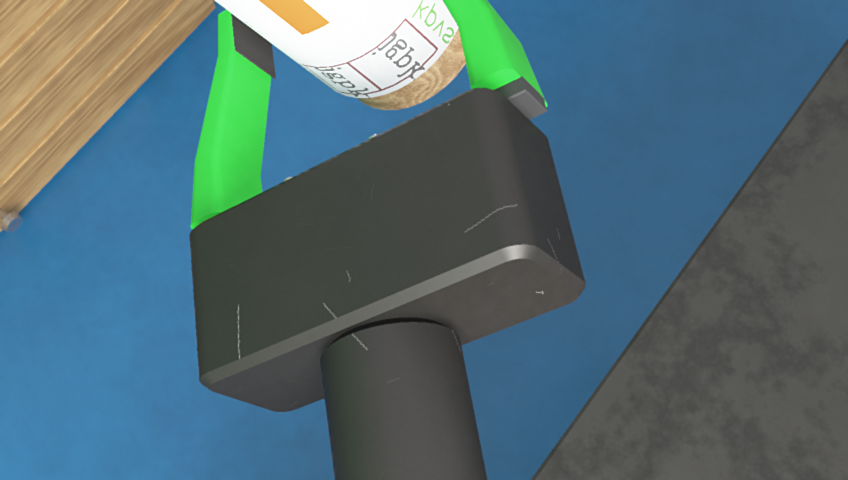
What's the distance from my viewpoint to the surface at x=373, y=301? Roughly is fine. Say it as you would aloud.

Thirty-one centimetres

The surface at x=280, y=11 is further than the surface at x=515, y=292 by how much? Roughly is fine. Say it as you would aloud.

Six centimetres

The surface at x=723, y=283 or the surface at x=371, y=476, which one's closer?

The surface at x=371, y=476

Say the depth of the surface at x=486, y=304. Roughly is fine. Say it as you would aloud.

Thirty-two centimetres

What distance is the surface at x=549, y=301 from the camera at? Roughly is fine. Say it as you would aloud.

Thirty-two centimetres

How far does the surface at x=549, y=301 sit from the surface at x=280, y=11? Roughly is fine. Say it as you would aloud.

Fourteen centimetres

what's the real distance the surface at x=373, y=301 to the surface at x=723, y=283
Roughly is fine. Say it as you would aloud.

Forty centimetres

